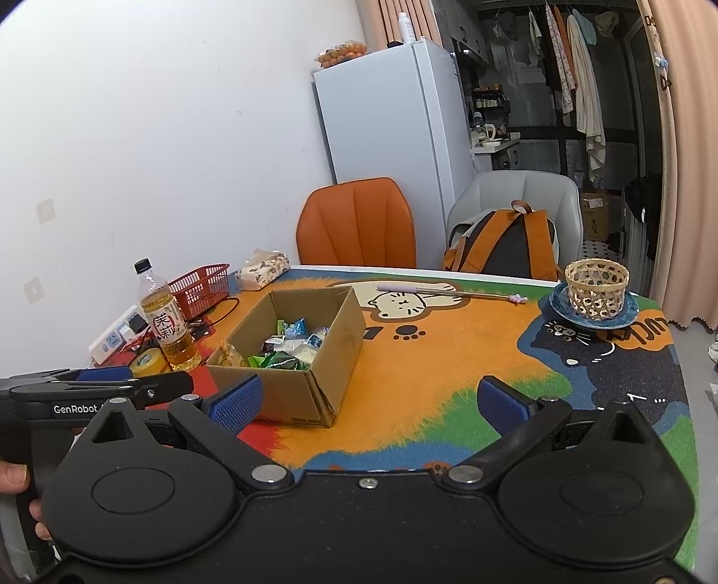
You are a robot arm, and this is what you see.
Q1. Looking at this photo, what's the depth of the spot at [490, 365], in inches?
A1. 17.6 inches.

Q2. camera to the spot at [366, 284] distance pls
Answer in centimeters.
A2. 77.1 centimeters.

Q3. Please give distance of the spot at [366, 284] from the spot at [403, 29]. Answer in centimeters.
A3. 123.3 centimeters.

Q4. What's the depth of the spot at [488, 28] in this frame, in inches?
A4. 90.2 inches.

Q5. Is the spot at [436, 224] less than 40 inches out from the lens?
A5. Nope.

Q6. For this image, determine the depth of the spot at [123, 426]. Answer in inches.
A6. 2.8 inches.

